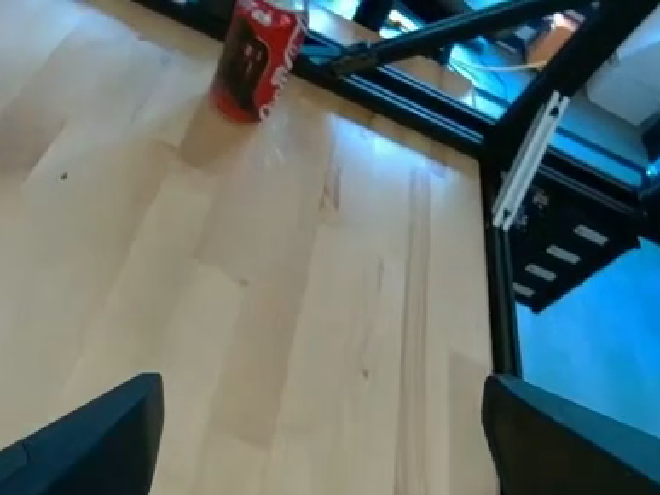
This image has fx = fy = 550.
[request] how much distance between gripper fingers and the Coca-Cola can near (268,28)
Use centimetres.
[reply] Around 43.2 cm to the Coca-Cola can near (268,28).
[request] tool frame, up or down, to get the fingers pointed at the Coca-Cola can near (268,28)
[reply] You'd move up.
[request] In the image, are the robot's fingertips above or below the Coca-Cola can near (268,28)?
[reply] The robot's fingertips appear below the Coca-Cola can near (268,28) in the image.
